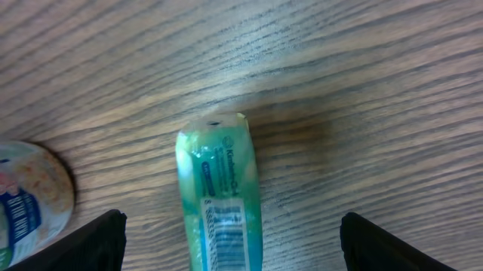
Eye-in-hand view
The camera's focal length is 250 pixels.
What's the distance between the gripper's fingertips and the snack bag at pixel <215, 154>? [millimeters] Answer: 31
